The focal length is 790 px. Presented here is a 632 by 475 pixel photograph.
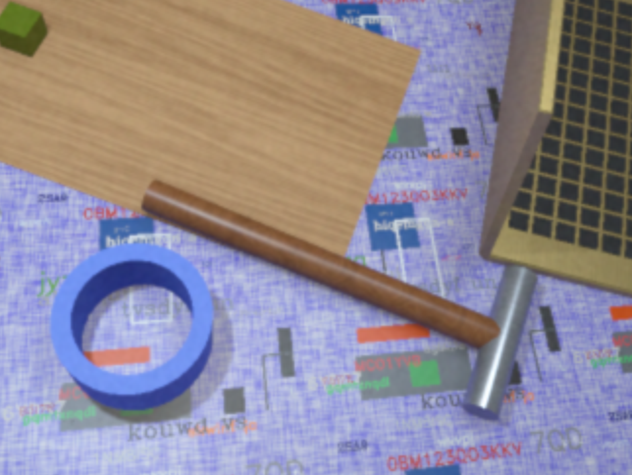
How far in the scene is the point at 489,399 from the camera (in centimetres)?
53.8

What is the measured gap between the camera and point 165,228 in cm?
59.3

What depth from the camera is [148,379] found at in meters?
0.501

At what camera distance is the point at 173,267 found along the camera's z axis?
531 mm

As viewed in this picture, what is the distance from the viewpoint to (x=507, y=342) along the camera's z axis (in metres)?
0.556

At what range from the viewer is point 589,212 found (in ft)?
2.040

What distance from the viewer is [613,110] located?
66.5 cm

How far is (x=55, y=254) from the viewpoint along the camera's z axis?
0.577 meters

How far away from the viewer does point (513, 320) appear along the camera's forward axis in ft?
1.846
